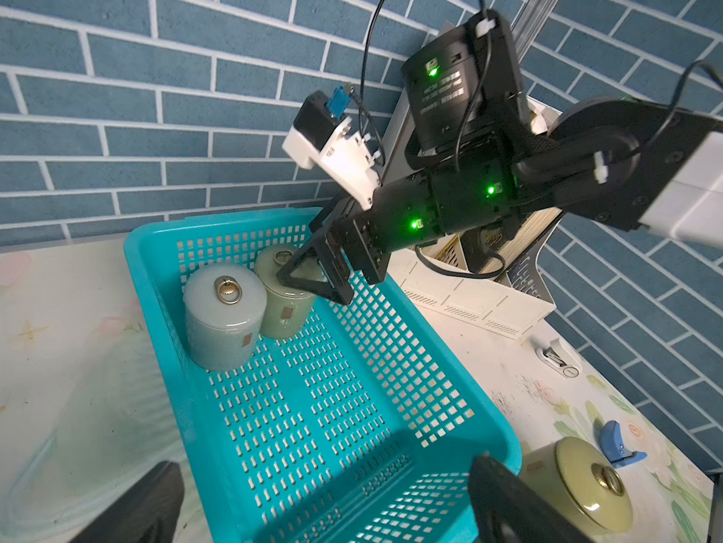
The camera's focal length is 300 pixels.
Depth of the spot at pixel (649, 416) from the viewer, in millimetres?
632 millimetres
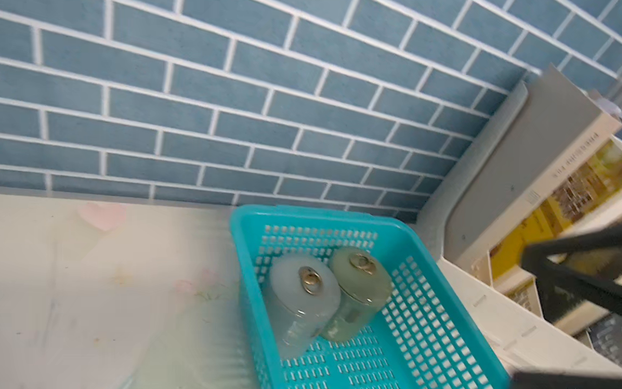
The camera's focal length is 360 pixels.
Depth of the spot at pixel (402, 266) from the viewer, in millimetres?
474 millimetres
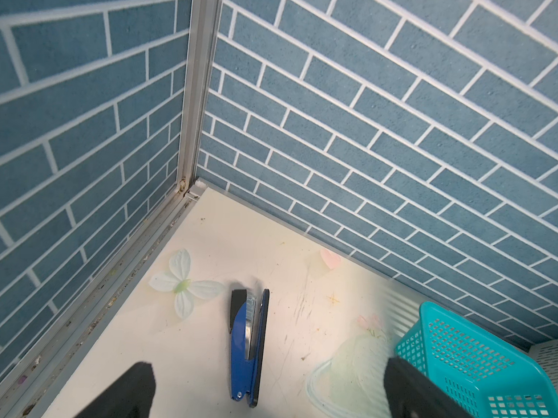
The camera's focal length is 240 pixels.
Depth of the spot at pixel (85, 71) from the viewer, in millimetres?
234 millimetres
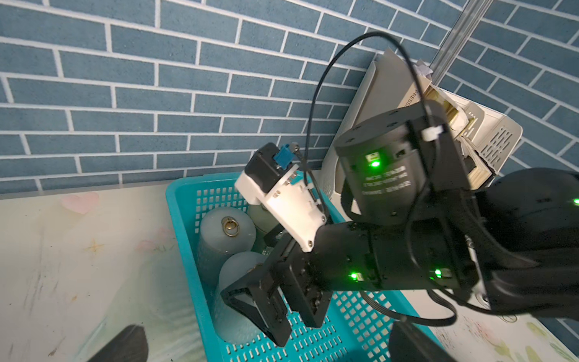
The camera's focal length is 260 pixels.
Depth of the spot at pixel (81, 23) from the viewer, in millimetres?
313 millimetres
